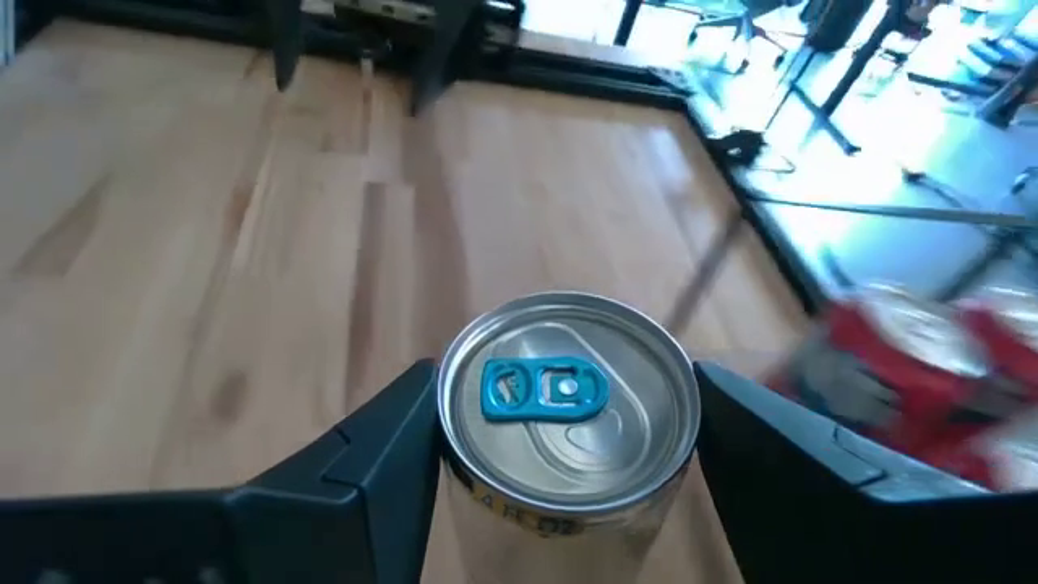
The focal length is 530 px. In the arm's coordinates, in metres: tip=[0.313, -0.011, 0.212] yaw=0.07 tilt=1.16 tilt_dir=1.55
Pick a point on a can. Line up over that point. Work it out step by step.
Can: at (568, 456)
Where the gripper would land: (579, 382)
Error right in the image ≈ -0.004 m
Error up in the image ≈ -0.020 m
Image right, in the arm's axes = (cos(yaw), sin(yaw)) = (cos(0.07), sin(0.07)) = (0.998, 0.070)
Image up, in the arm's axes = (-sin(yaw), cos(yaw)) = (-0.070, 0.998)
Move = error right × image right + error up × image up = -0.004 × (0.998, 0.070) + (-0.020) × (-0.070, 0.998) = (-0.003, -0.020) m
Target = tip + move = (0.313, -0.011) + (-0.003, -0.020) = (0.310, -0.031) m
Length of the move = √((-0.003)² + (-0.020)²) = 0.02022 m
Already lined up (within 0.02 m)? 0.02022 ≥ 0.02, so no
